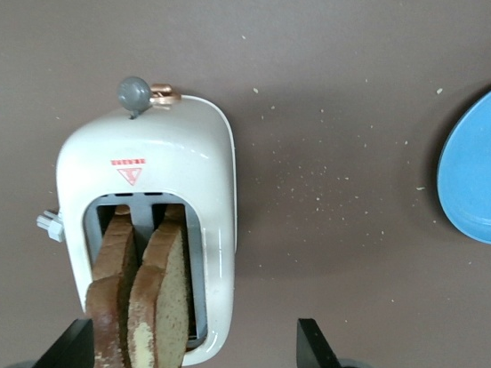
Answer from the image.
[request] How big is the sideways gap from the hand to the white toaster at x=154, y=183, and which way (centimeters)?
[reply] 3.5 left
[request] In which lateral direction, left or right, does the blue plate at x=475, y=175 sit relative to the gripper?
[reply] right
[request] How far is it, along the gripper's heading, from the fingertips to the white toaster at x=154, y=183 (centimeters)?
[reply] 8.6
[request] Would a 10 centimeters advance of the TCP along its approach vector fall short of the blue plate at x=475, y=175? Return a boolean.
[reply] true
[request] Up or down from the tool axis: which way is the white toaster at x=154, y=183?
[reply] up
